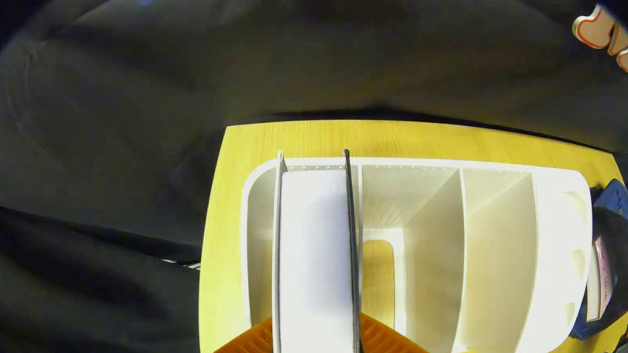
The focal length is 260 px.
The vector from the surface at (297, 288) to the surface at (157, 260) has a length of 48.8 cm.
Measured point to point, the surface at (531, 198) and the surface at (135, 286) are 64.3 cm apart.
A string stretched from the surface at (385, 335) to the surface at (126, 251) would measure 48.8 cm.
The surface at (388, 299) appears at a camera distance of 28.6 cm.
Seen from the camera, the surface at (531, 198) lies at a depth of 18.1 cm.
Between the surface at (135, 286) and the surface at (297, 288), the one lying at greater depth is the surface at (135, 286).
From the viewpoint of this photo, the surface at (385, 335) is 9.6 cm away.
